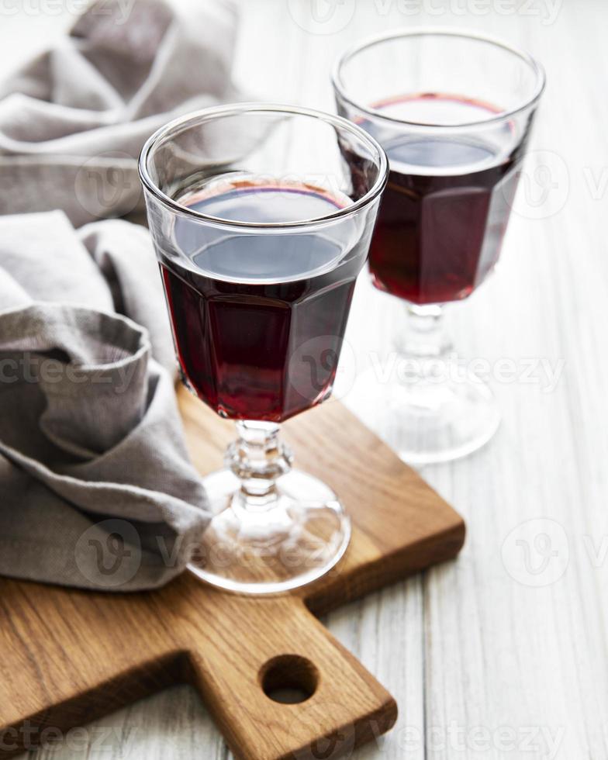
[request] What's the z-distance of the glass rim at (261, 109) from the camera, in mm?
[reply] Around 547 mm.
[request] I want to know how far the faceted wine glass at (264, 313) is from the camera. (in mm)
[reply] Around 518 mm.
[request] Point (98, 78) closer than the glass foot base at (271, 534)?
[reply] No.
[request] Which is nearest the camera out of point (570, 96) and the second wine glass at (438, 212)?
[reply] The second wine glass at (438, 212).
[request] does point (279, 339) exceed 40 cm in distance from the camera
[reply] Yes.
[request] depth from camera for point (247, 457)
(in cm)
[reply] Around 58.1 cm.
